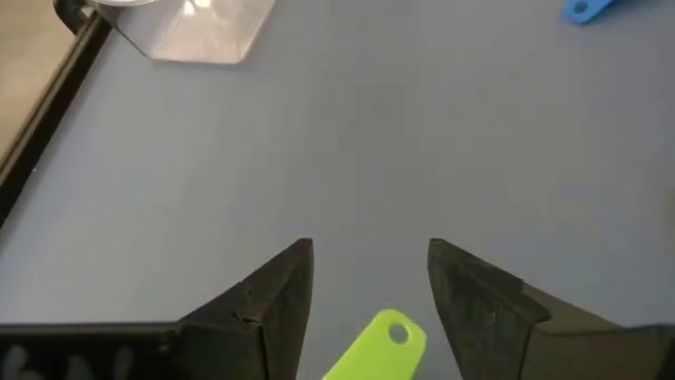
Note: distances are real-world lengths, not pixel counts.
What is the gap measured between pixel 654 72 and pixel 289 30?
337mm

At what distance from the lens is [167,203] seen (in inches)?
11.65

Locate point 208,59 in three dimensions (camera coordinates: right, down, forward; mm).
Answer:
(-143, -144, 367)

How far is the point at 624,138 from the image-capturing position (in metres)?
0.254

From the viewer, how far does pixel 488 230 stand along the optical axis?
9.43 inches

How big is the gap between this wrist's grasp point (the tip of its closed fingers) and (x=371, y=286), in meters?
0.134

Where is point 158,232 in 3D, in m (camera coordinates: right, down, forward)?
(-0.152, 0.033, 0.284)

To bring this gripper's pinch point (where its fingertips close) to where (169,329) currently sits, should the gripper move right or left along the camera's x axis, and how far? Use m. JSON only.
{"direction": "left", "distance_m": 0.028}

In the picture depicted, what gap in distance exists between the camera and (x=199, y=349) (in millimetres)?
38

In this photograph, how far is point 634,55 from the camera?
287 millimetres

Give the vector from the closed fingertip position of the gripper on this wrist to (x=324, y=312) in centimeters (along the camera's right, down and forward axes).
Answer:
(-2.1, 6.2, 12.3)

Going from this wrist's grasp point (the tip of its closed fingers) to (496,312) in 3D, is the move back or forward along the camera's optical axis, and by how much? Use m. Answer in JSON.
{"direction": "back", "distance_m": 0.042}

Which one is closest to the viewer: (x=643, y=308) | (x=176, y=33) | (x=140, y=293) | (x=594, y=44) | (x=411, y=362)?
(x=411, y=362)

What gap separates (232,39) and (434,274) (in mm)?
364

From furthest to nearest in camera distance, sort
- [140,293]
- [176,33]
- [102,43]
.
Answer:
[102,43] > [176,33] > [140,293]

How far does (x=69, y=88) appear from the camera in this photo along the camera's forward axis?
0.382 meters

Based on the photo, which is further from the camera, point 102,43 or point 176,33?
point 102,43

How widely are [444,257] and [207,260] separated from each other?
0.221 metres

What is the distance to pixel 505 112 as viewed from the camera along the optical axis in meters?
0.282

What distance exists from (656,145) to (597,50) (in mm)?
102

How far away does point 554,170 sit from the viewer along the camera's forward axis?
0.252 m

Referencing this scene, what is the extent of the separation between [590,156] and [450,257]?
23.0 centimetres

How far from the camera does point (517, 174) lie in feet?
0.838

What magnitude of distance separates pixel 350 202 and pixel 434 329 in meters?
0.108

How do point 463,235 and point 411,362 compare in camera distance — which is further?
point 463,235

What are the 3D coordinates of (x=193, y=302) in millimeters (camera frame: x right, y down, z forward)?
(-109, 81, 251)
